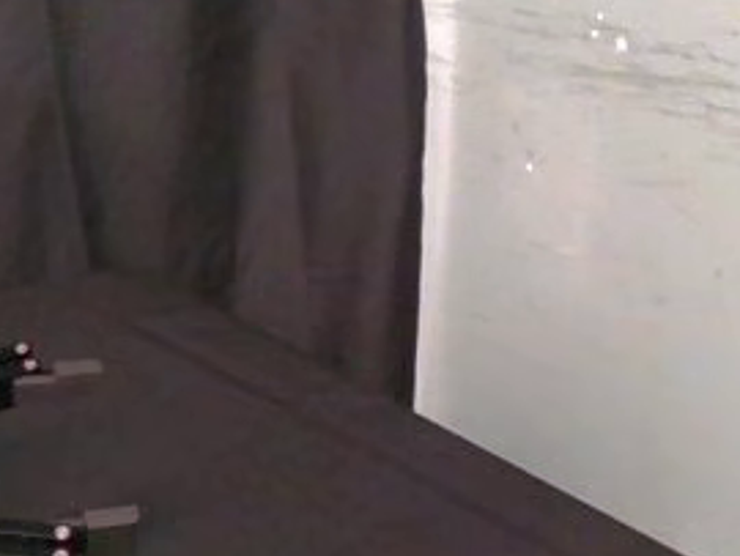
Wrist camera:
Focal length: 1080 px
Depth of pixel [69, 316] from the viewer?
roughly 807 mm
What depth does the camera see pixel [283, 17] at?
roughly 905 mm
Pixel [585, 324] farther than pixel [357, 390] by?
roughly 233 mm
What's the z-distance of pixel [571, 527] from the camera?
roughly 541 mm
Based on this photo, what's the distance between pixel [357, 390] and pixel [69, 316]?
roughly 249 mm
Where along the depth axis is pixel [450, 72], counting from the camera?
roughly 975 mm
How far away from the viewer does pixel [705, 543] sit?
roughly 874 mm
